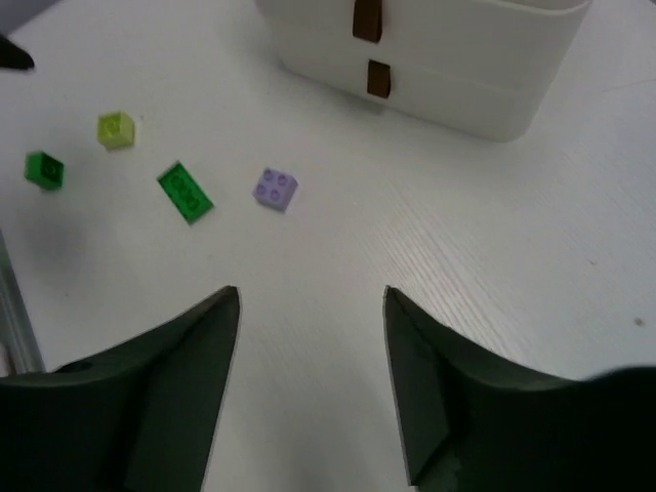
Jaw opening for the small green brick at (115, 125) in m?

Approximately 0.041 m.

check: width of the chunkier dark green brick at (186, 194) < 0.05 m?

yes

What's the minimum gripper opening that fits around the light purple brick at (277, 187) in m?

Best guess: 0.035 m.

